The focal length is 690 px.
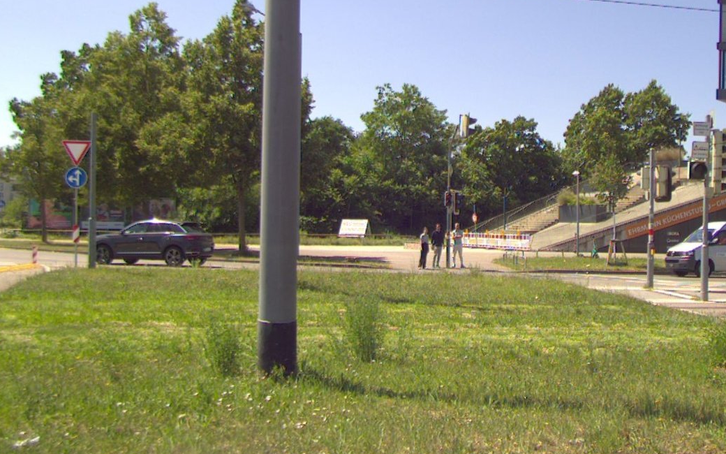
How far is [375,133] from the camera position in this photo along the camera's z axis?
74480 millimetres

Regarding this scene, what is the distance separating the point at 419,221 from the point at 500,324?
67.1 meters

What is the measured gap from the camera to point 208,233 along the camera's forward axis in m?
23.9

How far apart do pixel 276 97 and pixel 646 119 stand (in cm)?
5424

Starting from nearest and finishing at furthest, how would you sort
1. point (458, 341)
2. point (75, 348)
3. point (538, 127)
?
point (75, 348)
point (458, 341)
point (538, 127)

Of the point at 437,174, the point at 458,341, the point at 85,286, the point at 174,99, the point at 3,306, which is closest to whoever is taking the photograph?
the point at 458,341

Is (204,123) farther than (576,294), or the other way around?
(204,123)

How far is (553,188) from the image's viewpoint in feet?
239

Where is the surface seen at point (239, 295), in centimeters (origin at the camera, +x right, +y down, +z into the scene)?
(-222, 120, 1283)

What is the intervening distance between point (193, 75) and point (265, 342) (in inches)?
1363

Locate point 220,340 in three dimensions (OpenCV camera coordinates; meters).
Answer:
(-1.50, 1.16, 7.50)

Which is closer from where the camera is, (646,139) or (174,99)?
(174,99)

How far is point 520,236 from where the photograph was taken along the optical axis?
45.5 metres

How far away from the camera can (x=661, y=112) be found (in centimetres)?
7159

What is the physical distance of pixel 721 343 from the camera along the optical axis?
27.0 ft

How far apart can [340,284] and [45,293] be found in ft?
26.8

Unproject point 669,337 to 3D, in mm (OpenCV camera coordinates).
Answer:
(4069, 1408, 8760)

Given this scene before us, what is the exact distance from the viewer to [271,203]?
64.1m

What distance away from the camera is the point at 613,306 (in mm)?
12331

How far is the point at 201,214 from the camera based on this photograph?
198 ft

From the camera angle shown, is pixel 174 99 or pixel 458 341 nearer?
pixel 458 341

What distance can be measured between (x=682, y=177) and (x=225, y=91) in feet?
76.4

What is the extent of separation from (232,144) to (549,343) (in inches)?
1099
